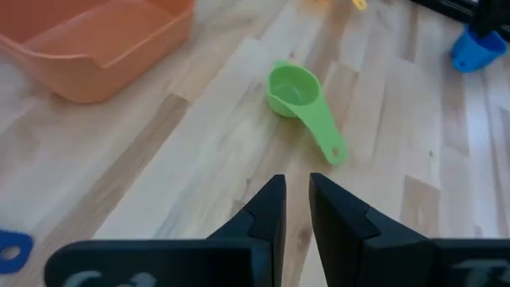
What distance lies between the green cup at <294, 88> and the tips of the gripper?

261 millimeters

